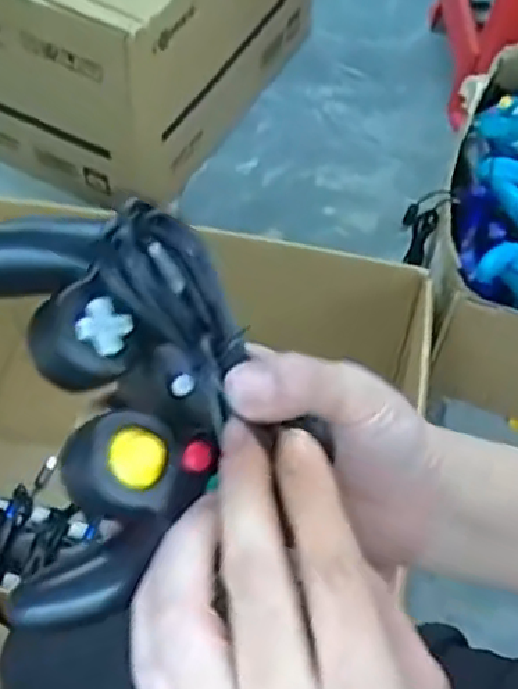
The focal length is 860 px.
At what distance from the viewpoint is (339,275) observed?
1.049 metres

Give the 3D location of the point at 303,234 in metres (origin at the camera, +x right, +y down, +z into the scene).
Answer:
(0.073, -0.179, 1.420)

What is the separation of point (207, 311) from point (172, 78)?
3.314 feet

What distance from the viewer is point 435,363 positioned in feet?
3.727

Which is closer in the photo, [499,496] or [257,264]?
[499,496]

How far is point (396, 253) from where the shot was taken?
1375 millimetres

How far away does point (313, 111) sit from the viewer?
1586 mm

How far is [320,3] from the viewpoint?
1.686 meters

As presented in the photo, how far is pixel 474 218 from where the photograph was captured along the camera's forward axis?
3.538 ft

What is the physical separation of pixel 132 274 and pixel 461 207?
2.789 feet

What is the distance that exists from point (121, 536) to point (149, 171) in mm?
1142

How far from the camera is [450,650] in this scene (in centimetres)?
56.0

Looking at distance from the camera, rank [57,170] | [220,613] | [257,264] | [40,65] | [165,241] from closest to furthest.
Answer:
[220,613]
[165,241]
[257,264]
[40,65]
[57,170]

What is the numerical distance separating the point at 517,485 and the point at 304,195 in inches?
45.00

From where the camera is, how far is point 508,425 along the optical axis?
1.196 metres

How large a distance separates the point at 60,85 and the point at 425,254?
1.890ft

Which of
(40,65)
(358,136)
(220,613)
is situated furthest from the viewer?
(358,136)

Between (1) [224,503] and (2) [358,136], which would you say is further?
(2) [358,136]

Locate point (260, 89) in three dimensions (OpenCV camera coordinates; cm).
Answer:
(0.3, -45.7, 157.7)

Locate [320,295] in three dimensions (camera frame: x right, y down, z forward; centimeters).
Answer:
(7.6, -6.0, 107.5)

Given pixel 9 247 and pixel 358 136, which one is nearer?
pixel 9 247

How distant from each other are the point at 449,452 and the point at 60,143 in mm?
1151

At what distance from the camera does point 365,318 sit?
3.551 ft
